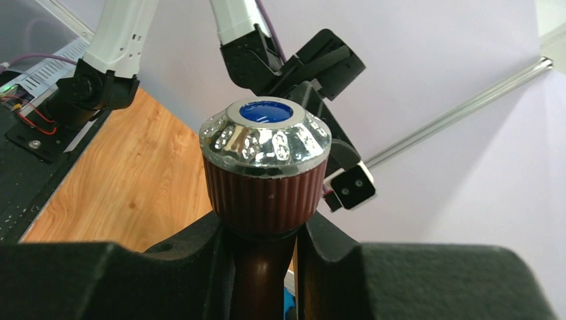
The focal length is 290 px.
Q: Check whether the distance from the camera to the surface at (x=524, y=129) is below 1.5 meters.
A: Yes.
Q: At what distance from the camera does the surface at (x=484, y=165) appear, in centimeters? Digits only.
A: 79.6
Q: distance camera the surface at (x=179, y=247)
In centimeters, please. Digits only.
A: 7.5
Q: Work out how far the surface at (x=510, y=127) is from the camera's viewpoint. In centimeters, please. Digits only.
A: 81.4
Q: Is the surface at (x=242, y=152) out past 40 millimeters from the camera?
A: Yes.
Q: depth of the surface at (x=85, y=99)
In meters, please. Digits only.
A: 0.432
